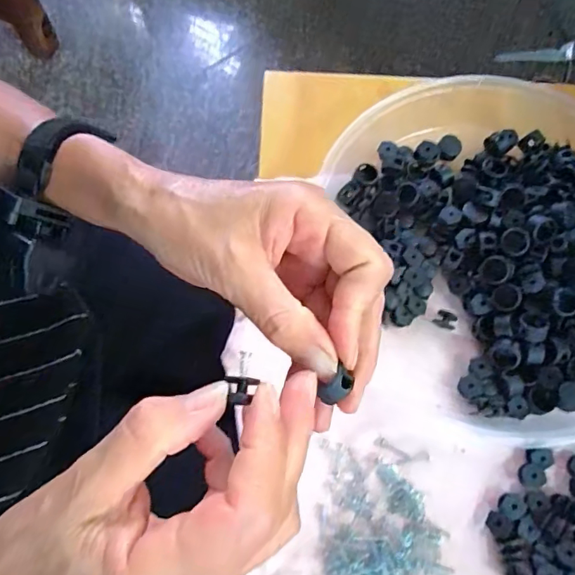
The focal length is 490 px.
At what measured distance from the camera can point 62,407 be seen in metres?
0.339

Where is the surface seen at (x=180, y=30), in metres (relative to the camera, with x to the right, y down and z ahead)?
(-0.227, -0.547, 1.039)

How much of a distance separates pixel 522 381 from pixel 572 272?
2.91 inches

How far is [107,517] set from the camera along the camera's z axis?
168mm

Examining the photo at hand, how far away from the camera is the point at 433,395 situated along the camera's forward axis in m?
0.304

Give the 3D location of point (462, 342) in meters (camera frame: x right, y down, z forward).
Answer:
(0.113, 0.036, 0.315)

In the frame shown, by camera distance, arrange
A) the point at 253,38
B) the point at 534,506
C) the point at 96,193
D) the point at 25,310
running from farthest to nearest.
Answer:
the point at 253,38
the point at 25,310
the point at 534,506
the point at 96,193

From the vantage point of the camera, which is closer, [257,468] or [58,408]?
[257,468]

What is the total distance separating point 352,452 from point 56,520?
0.565 feet

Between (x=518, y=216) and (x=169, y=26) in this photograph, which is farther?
(x=169, y=26)

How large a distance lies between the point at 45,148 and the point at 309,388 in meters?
0.195

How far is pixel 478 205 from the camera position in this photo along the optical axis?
31.7cm

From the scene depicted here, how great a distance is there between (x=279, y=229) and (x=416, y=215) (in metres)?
0.153

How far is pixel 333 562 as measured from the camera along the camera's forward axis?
0.871ft

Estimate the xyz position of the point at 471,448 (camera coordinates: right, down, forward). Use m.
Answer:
(0.111, 0.097, 0.293)

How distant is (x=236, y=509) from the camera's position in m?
0.154

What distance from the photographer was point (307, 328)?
0.644 ft

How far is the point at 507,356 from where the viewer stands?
29.6 centimetres

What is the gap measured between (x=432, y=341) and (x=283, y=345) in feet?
0.491

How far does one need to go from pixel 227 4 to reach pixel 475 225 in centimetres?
97.3

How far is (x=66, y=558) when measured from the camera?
0.161 m

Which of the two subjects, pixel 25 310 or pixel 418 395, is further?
pixel 25 310

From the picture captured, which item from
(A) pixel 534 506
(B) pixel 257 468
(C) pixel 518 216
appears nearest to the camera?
(B) pixel 257 468
